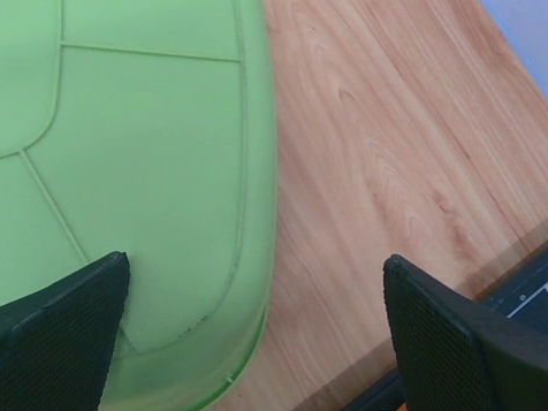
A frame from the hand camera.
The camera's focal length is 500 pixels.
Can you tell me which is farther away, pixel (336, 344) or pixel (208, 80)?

It would be pixel (336, 344).

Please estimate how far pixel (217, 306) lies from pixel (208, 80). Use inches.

approx 3.0 inches

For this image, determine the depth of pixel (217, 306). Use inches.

Estimated at 6.1 inches.

